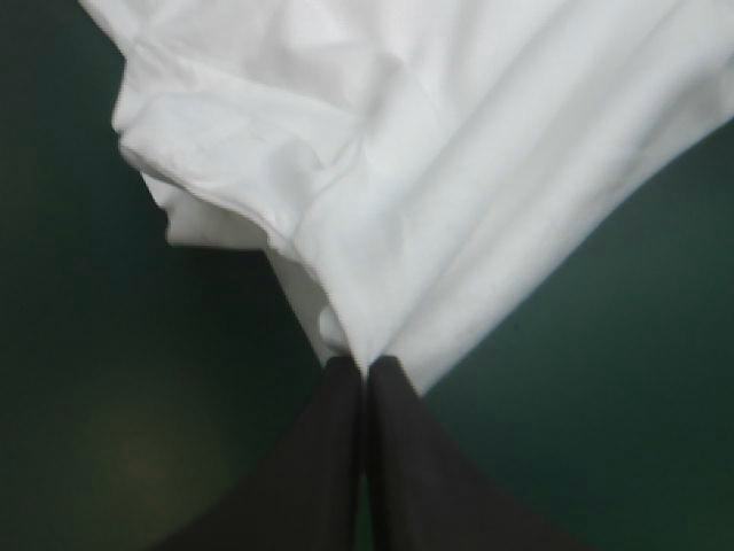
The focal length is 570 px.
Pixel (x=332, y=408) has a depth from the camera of 9.3 centimeters.
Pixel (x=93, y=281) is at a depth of 27.0 centimeters.
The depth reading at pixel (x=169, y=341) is 27.0 centimeters.
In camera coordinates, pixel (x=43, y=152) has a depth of 27.2 centimeters.
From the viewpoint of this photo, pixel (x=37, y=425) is 26.6 centimeters away.
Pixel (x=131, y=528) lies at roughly 26.6 centimeters from the camera.
